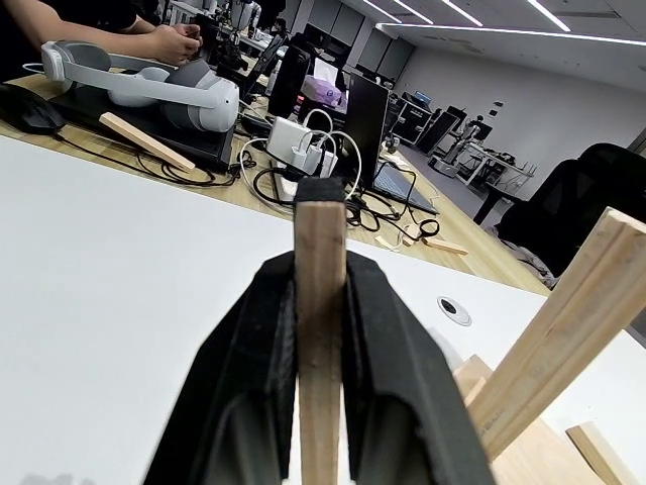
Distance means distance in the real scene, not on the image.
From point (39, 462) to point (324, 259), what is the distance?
0.712ft

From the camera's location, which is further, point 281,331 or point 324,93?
point 324,93

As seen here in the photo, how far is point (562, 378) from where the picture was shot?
201mm

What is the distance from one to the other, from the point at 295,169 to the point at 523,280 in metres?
0.65

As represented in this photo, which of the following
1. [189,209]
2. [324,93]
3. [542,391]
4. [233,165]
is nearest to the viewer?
[542,391]

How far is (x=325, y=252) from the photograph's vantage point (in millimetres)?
74

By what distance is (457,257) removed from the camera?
729mm

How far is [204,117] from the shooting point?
20.53 inches

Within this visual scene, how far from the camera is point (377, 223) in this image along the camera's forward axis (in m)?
0.68

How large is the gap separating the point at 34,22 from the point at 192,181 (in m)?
0.55

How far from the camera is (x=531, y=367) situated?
0.21 metres

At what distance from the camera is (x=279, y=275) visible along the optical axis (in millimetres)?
79

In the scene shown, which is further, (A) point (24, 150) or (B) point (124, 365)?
(A) point (24, 150)

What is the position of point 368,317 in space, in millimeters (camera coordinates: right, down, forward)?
(10, 14, 65)

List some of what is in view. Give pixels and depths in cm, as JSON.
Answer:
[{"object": "thin pale wooden crossbar", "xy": [320, 227], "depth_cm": 7.2}]

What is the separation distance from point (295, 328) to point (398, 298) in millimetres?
26

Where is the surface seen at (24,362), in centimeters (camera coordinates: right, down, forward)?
(-19.8, 7.4, 20.1)

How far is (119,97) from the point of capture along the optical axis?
49.6cm
